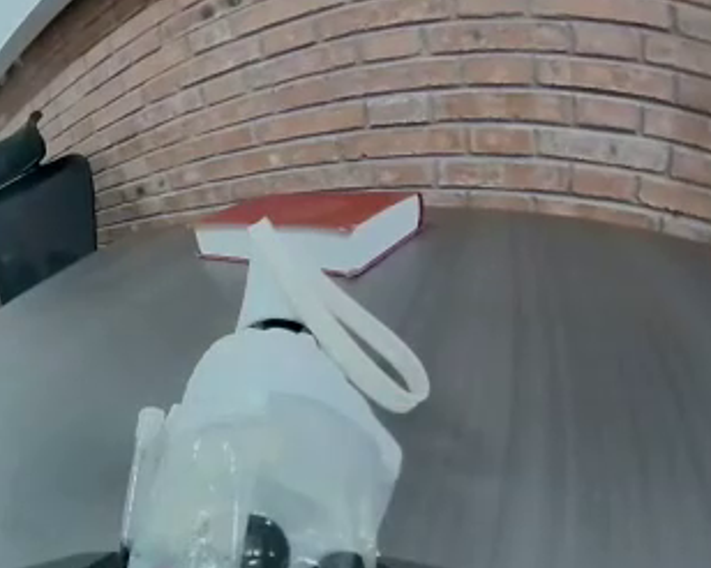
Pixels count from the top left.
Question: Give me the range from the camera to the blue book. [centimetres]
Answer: This image doesn't seem to have a blue book in it.

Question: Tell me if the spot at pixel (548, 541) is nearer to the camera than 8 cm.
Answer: no

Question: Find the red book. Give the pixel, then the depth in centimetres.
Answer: (303, 222), 41.0 cm

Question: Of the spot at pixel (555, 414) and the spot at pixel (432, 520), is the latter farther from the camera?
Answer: no

